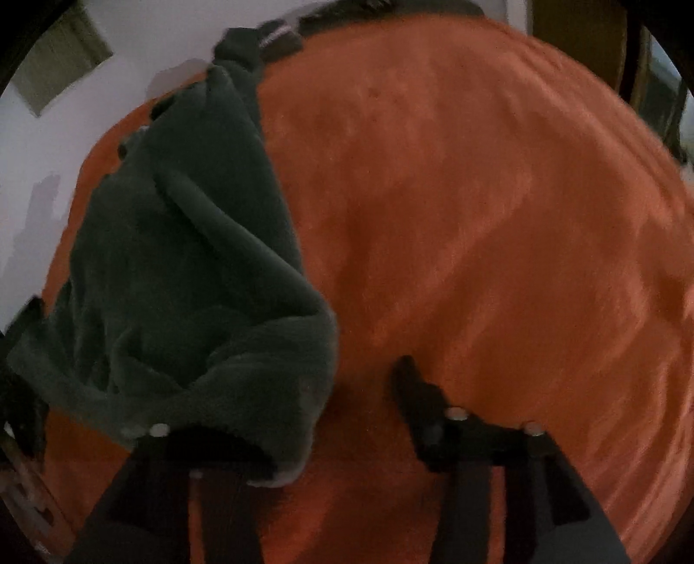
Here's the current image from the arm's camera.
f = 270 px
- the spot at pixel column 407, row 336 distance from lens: 13.0 centimetres
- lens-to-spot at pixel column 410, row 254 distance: 14.6 centimetres
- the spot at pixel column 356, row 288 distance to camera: 14.6 centimetres
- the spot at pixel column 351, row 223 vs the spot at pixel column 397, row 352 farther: The spot at pixel column 351, row 223
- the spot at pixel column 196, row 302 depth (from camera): 14.9 centimetres
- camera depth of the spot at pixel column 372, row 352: 13.1 centimetres
